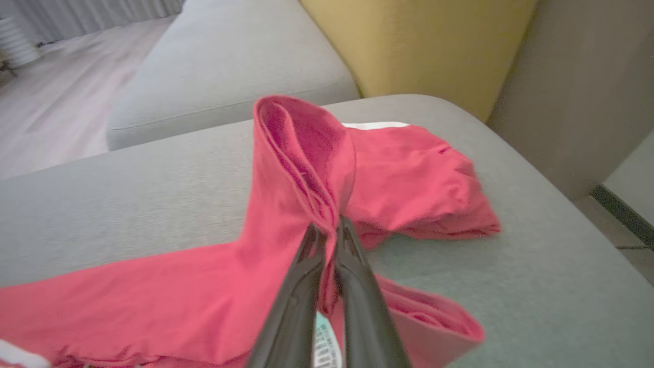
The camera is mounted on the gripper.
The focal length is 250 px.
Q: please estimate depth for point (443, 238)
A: 9 inches
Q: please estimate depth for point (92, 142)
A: 43 inches
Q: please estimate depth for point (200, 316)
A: 7 inches
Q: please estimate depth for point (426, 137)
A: 11 inches
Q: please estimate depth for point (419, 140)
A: 11 inches
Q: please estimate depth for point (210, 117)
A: 20 inches
